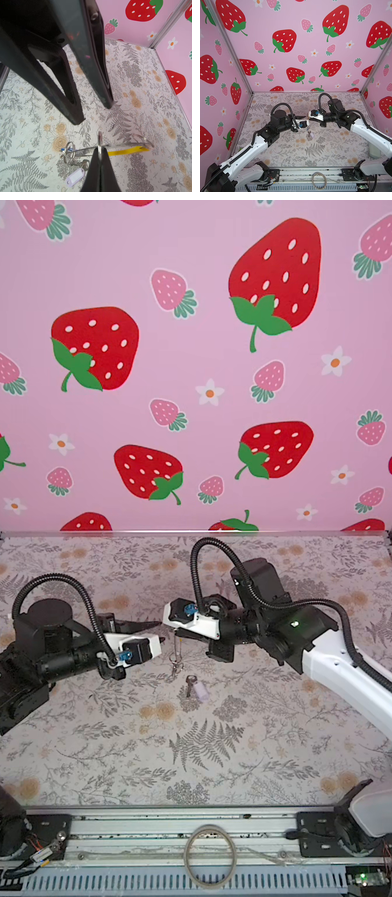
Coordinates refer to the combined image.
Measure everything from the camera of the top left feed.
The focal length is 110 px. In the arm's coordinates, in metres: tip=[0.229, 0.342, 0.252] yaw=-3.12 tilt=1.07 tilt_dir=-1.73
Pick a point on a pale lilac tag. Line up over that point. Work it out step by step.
Pale lilac tag: at (75, 176)
Going straight down, the gripper lands at: (71, 163)
Offset right in the picture ~ 0.015 m
Offset up in the picture ~ -0.027 m
Picture right, in the arm's axes = (cos(yaw), sin(yaw)) = (cos(-3.12), sin(-3.12)) = (-1.000, -0.022)
Picture up, in the arm's axes = (-sin(yaw), cos(yaw)) = (0.022, -1.000)
Move = offset right * picture right + offset up * picture up = 0.015 * (-1.000, -0.022) + (-0.027) * (0.022, -1.000) = (-0.016, 0.027) m
New position = tip + move = (0.229, 0.342) + (-0.016, 0.027) = (0.213, 0.369) m
Length of the move = sqrt((-0.016)**2 + 0.027**2) = 0.031 m
Already lined up (within 0.02 m)? 0.031 >= 0.02, so no
